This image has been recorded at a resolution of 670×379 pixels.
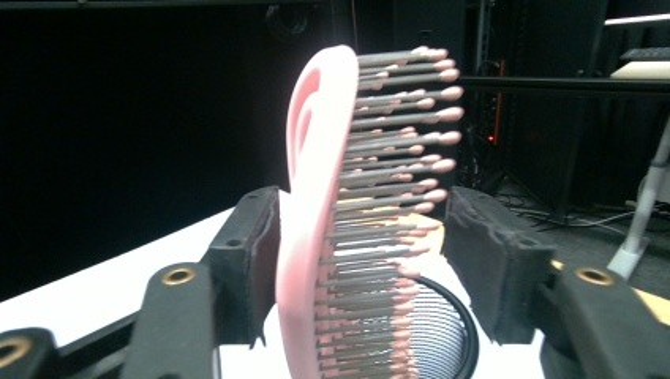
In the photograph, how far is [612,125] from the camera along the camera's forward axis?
4.852 feet

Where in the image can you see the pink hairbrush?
(332, 220)

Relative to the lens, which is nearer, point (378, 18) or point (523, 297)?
point (523, 297)

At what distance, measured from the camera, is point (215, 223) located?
0.483 meters

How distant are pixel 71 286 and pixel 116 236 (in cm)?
73.9

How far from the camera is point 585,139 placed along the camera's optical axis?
154.4 cm

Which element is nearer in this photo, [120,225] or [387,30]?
[120,225]

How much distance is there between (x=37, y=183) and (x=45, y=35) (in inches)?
14.25

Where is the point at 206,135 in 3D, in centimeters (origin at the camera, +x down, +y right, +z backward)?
(-18.4, -42.0, -113.0)

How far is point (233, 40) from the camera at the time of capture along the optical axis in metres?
1.113

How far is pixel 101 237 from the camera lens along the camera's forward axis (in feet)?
3.269

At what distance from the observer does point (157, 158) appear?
104.5cm

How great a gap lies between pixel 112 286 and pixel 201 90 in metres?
0.845

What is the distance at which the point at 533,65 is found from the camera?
4.912 feet

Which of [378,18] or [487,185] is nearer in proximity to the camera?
[378,18]

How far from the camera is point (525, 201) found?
6.015 ft

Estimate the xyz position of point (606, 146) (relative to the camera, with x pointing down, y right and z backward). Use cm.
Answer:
(-19.9, 122.0, -152.2)

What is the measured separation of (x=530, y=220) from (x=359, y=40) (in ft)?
4.001
